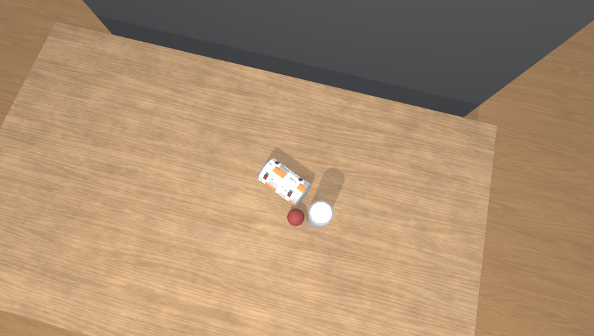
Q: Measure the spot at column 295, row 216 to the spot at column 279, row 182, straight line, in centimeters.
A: 9.1 centimeters.
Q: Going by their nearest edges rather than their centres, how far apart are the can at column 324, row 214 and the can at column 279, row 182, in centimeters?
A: 3.0 centimeters.
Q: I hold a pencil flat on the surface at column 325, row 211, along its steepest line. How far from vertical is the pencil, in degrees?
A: 90°.
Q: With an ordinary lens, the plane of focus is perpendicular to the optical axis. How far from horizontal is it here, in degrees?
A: 14°.
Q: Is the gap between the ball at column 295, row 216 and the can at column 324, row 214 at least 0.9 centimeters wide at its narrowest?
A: No.
